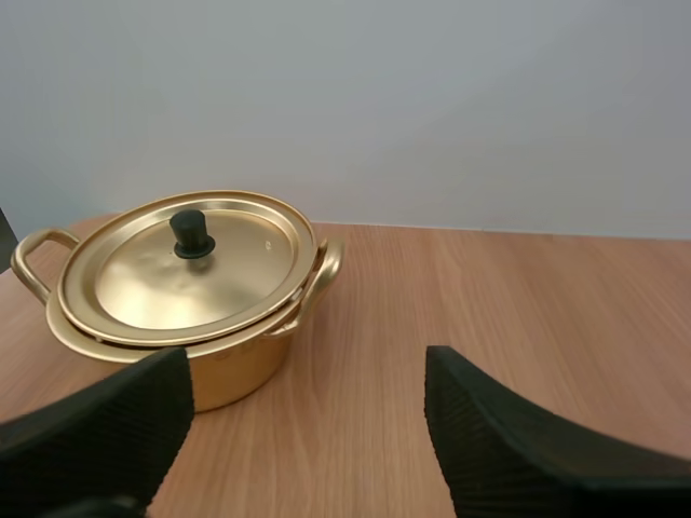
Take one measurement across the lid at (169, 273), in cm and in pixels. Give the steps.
Real span ≈ 15.5 cm
Endpoints: (59, 301), (314, 237)
Span in pixels = √((314 - 59)² + (301 - 237)²) = 263 px
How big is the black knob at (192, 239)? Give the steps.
Real span ≈ 3.2 cm
Endpoints: (188, 209), (196, 258)
Span in pixels = √((196 - 188)² + (258 - 209)²) = 50 px
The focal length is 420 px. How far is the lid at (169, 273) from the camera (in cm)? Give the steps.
Distance from the camera = focal length × real span / span in pixels = 420 × 15.5 / 263 = 24.8 cm
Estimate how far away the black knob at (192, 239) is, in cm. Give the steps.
Distance from the camera = focal length × real span / span in pixels = 420 × 3.2 / 50 = 26.9 cm
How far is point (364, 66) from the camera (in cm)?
40.1
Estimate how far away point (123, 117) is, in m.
0.438
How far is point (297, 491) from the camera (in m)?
0.227
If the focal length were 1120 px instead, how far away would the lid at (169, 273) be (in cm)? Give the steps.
Distance from the camera = focal length × real span / span in pixels = 1120 × 15.5 / 263 = 66.0 cm
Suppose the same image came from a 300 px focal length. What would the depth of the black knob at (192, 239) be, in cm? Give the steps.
Distance from the camera = focal length × real span / span in pixels = 300 × 3.2 / 50 = 19.2 cm
